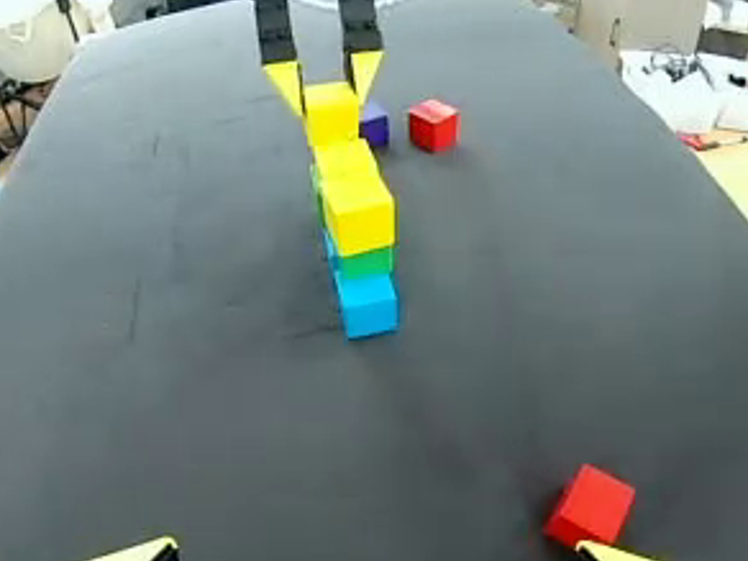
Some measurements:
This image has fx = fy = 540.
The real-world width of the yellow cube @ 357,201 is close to 3.3 cm.
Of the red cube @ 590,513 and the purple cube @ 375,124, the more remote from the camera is the purple cube.
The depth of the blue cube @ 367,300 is 30.1 cm.
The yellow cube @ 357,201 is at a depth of 26.0 cm.
